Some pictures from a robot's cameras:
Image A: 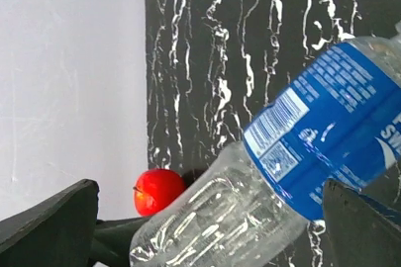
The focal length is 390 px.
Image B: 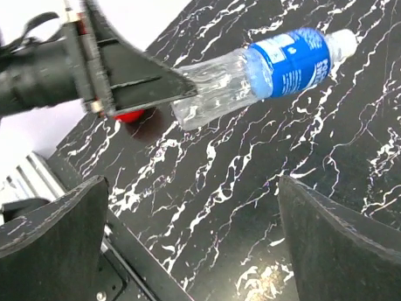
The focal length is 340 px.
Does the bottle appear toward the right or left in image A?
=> right
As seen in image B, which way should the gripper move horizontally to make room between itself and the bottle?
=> left
